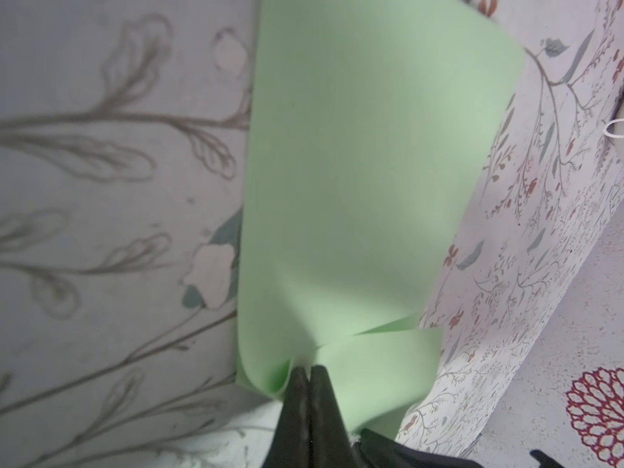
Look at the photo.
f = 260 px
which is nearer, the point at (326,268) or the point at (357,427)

The point at (326,268)

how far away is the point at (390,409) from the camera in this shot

Approx. 5 inches

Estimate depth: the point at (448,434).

Approx. 14 inches

